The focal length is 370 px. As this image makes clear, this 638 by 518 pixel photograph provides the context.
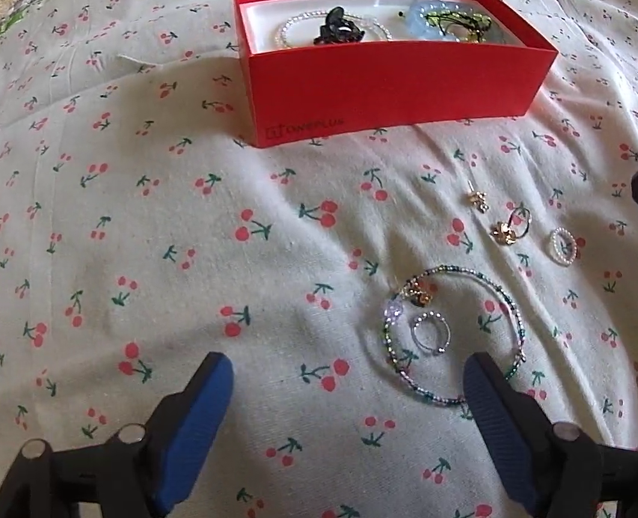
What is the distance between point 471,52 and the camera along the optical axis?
155 mm

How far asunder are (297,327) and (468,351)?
71mm

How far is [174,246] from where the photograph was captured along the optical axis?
0.502 ft

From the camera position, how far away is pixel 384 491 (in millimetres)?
112

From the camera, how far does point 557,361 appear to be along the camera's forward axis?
5.31 inches

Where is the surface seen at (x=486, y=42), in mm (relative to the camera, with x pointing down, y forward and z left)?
(-136, 184, -102)

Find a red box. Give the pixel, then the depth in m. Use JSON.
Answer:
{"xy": [392, 59], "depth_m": 0.152}

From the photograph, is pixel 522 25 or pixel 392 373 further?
pixel 522 25

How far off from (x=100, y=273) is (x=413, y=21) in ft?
0.713

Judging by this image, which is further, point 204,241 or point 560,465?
point 204,241

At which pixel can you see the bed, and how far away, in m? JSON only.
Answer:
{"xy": [121, 222], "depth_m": 0.159}

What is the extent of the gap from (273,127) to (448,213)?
0.095 metres

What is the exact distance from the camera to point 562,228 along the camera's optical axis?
6.69 inches

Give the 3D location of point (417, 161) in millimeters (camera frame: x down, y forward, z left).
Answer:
(-50, 180, -49)

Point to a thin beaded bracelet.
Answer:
[455,336]

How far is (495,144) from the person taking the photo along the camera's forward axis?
0.617 ft

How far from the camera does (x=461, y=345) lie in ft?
0.467

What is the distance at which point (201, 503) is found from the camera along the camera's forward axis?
112 mm

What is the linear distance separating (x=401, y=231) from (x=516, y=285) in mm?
60
